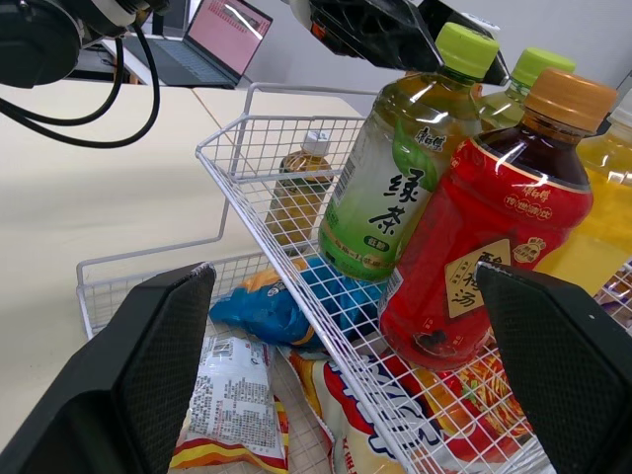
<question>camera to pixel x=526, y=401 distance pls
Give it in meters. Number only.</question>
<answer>0.076</answer>
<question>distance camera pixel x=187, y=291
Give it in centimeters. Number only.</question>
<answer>8.2</answer>
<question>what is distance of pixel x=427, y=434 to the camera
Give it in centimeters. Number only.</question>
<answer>23.9</answer>
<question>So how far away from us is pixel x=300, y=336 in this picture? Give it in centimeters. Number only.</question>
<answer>29.1</answer>
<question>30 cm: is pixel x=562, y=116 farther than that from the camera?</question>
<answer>Nope.</answer>
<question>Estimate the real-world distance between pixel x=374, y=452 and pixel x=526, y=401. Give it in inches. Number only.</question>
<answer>7.7</answer>
